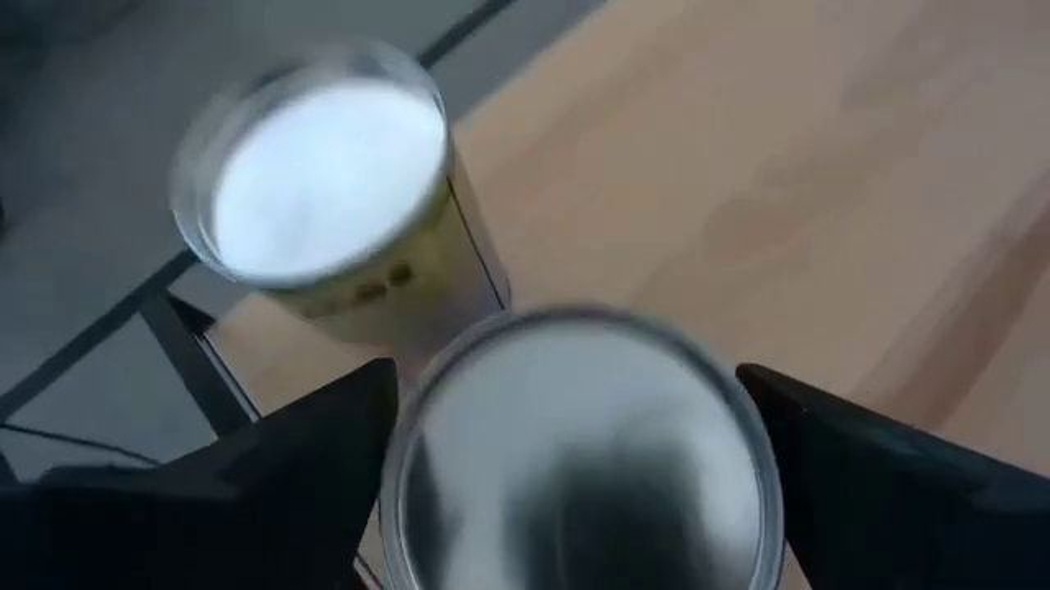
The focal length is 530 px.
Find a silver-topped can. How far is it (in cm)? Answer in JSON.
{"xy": [575, 459], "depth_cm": 8.0}
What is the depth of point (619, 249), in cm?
21.1
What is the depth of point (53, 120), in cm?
167.1
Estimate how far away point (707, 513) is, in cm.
7.6
